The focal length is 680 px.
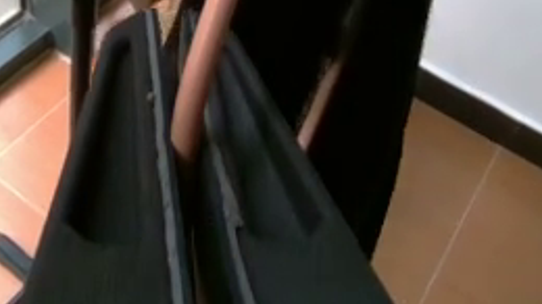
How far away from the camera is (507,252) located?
1.43 metres

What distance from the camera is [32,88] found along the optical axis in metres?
1.42

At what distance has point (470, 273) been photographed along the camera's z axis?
137.8cm

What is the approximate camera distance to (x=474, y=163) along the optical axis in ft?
4.98

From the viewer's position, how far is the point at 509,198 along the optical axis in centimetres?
149.3

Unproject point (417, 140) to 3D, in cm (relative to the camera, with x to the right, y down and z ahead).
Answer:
(29.2, -3.0, 152.6)

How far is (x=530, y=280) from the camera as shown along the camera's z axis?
1.40 meters

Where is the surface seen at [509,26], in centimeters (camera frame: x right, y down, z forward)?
(44.1, -24.6, 140.4)

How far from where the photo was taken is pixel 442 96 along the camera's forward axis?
1.56 meters

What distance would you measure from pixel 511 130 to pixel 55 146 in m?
0.93

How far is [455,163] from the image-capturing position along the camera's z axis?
150.7 cm

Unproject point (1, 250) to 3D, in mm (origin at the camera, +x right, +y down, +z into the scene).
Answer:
(-488, 183, 1193)

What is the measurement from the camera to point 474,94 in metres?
1.53
